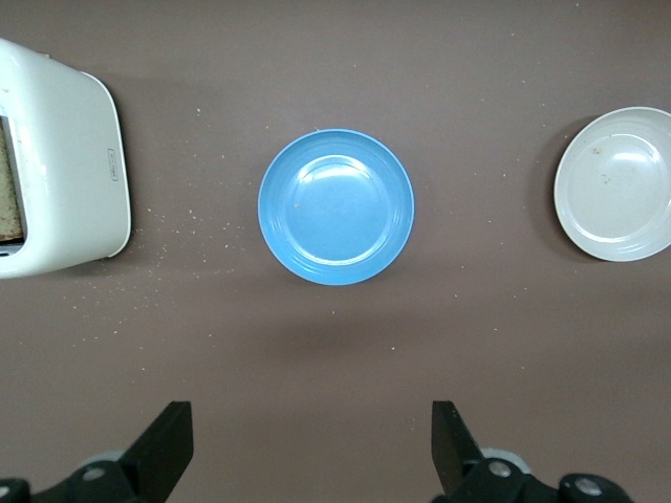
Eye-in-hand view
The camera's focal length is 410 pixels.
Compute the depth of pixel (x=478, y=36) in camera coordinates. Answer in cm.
About 51.2 centimetres.

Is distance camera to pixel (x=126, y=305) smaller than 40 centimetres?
No.

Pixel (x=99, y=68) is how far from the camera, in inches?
About 19.9 inches.

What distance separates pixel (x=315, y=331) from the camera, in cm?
About 57.1 centimetres.

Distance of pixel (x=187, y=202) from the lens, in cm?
About 53.7 centimetres.

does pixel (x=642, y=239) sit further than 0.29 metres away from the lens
Yes.

